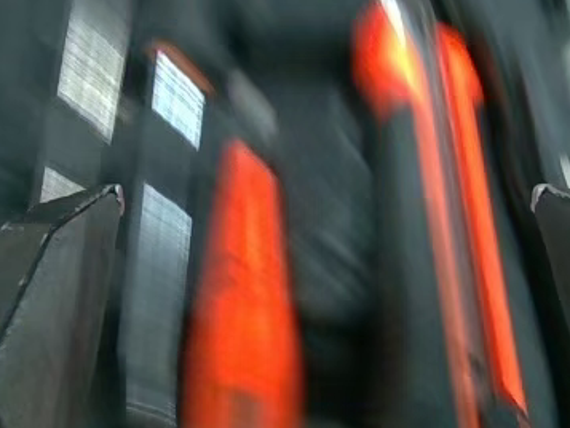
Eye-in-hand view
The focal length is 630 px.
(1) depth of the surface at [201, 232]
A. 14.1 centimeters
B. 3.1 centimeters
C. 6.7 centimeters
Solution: A
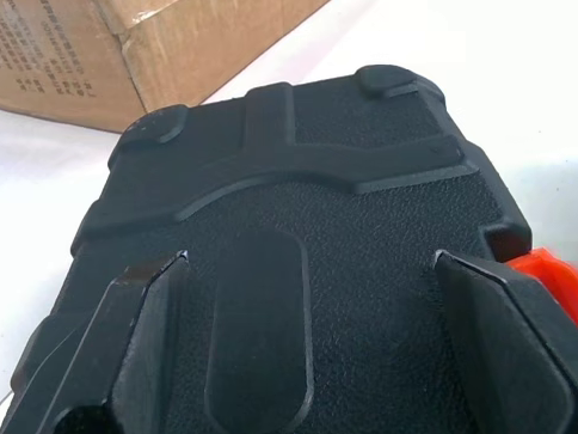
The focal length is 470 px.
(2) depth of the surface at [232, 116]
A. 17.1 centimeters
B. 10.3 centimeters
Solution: A
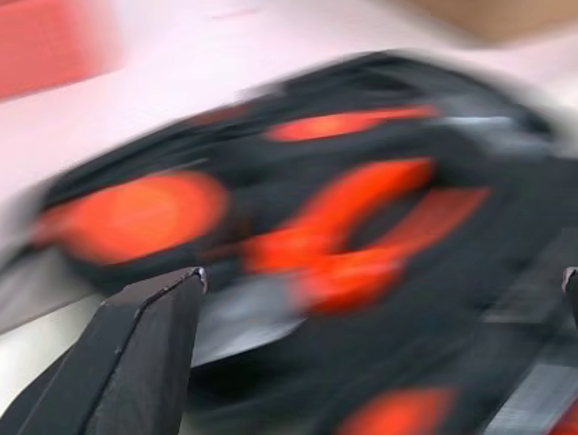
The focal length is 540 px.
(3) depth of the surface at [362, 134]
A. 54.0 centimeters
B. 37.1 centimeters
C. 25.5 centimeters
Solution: C
